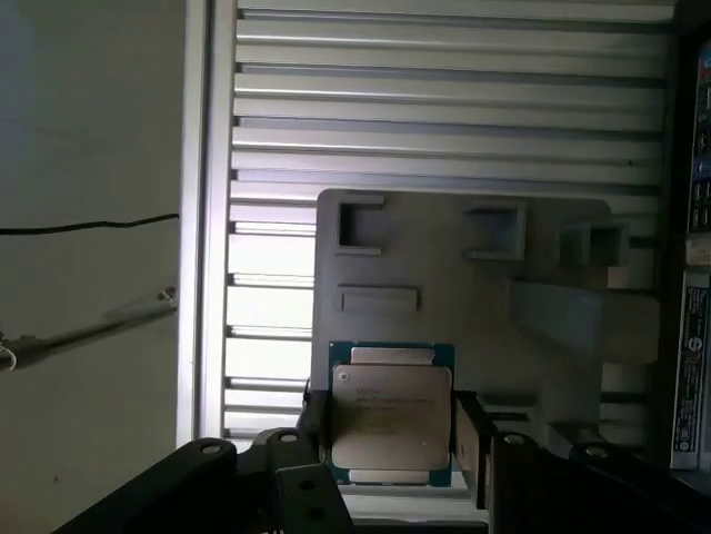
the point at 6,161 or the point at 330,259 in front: The point at 330,259.
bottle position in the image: Not in view.
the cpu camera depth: 6.1 inches.
